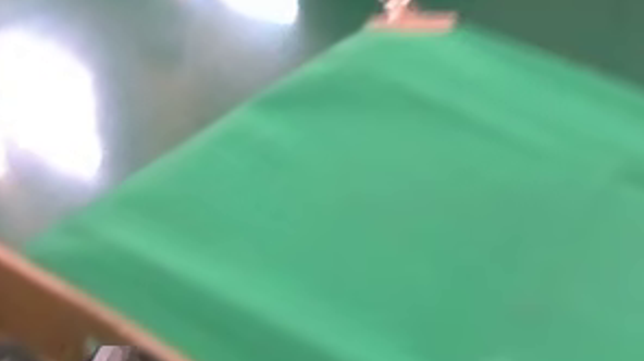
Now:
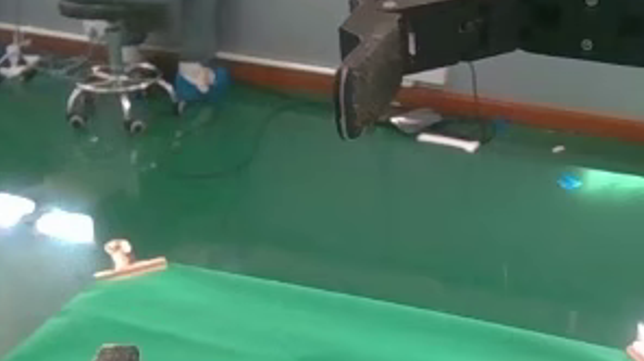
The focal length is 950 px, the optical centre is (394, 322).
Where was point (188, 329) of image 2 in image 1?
[480, 108]
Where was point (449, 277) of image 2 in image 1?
out of view
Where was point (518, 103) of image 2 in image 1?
out of view
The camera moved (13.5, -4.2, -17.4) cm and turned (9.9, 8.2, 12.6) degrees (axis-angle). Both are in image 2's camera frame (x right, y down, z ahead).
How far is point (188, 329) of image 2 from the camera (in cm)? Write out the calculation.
Same point in image 1: (480, 108)
Lens distortion: small
Without the rotation = (480, 108) rotated by (-9.9, -8.2, -12.6) degrees = (314, 276)
Shift in x = 314 - 188 = 126 px
Pixels from centre = 314 - 394 = -80 px
Depth = (focal length * move right - pixels from centre * move ahead) / shift = (950 * 13.5 - (-80) * (-17.4)) / 126 = (12825 - 1392) / 126 = 11433 / 126 = 90.7 cm
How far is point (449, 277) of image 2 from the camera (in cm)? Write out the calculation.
Same point in image 1: out of view, so can't triangulate
Depth by eye ~ 256.2 cm
